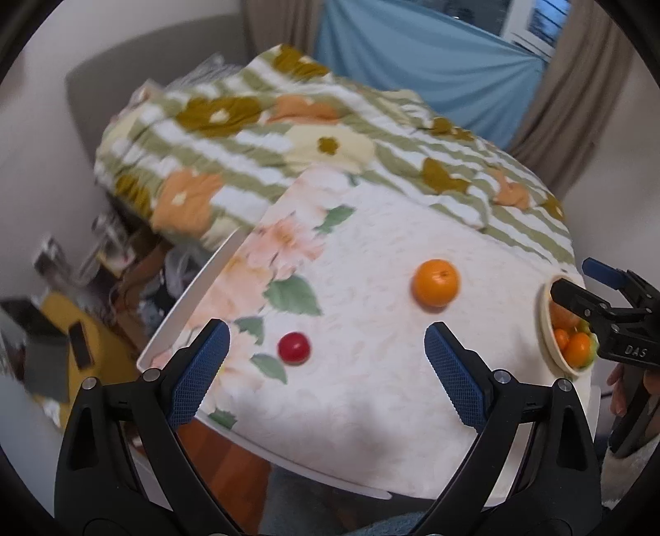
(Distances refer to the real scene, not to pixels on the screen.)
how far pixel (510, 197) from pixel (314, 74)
Just about 0.901 meters.
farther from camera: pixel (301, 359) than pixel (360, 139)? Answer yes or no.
no
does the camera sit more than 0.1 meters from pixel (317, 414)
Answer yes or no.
yes
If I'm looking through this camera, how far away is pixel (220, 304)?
That's 0.263 meters.
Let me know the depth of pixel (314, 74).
0.840 meters from the camera.
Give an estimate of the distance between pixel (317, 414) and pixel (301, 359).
It's about 0.060 meters.
